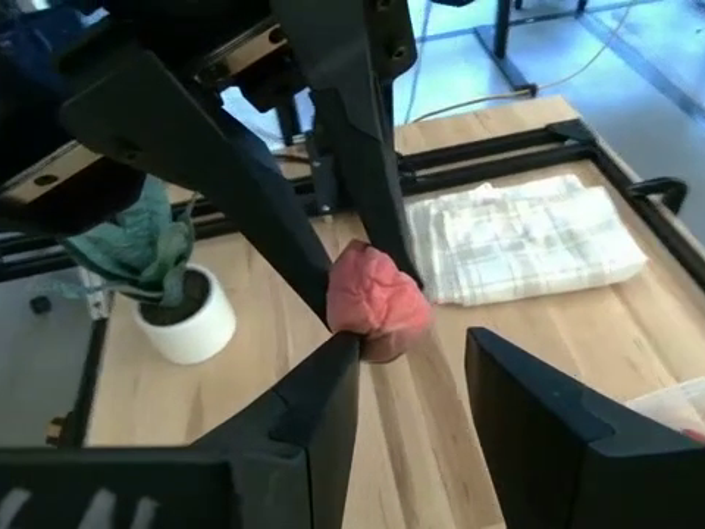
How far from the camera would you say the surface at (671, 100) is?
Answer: 239.9 cm
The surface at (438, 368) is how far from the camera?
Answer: 54.0 cm
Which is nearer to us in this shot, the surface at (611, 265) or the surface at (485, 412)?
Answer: the surface at (485, 412)
